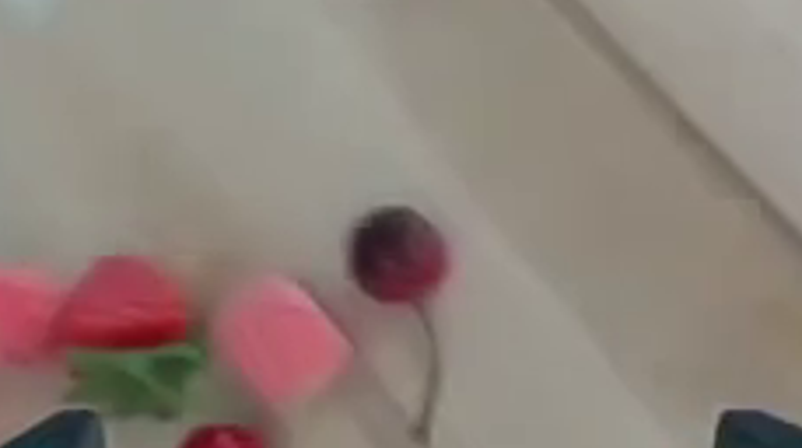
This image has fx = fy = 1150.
The direction the strawberry seen at (124, 309) must move sideways to be horizontally centred in the image is right.
If the robot picked up the red cherry seen at (397, 250), it would carry it to the strawberry seen at (124, 309) by moving it to the left in the frame.
